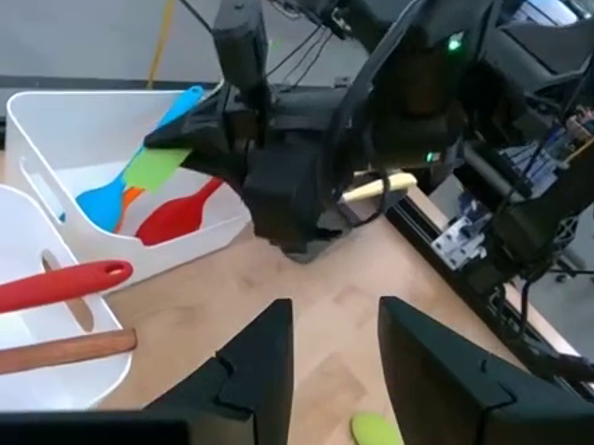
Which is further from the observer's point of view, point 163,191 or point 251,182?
point 163,191

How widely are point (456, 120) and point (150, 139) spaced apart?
0.206m

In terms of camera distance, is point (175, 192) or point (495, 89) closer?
point (495, 89)

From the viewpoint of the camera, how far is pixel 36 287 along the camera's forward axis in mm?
223

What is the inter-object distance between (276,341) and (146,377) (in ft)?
0.877

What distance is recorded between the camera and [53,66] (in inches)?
74.64

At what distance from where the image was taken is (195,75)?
253.9 cm

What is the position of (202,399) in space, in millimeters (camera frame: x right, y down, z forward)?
(-13, 24, 60)

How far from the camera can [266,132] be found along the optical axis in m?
0.283

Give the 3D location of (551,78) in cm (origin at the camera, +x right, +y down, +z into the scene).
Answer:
(15.7, -8.8, 28.0)

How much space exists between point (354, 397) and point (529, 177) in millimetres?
671

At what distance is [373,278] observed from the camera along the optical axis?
555 mm

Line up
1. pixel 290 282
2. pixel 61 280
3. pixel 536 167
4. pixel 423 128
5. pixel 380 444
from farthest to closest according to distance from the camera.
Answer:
pixel 536 167 → pixel 290 282 → pixel 380 444 → pixel 423 128 → pixel 61 280

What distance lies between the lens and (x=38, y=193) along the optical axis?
0.976 ft

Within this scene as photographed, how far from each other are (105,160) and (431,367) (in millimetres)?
397

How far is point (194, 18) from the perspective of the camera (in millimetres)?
3054

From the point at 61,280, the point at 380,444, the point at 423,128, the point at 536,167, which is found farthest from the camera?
the point at 536,167

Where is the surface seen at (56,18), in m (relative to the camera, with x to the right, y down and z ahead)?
(-1.154, -0.976, 2.146)

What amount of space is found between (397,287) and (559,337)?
0.371 meters

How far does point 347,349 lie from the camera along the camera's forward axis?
0.445 meters

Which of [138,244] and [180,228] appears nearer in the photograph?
[138,244]

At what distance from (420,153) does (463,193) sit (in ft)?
2.271

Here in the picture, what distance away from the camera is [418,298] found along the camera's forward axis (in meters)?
0.583
